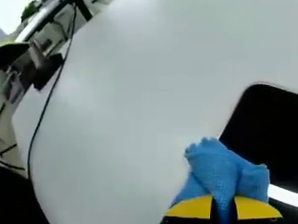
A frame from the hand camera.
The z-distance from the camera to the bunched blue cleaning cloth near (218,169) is 11 centimetres.
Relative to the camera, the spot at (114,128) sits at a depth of 22 centimetres.
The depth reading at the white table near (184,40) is 25 centimetres.
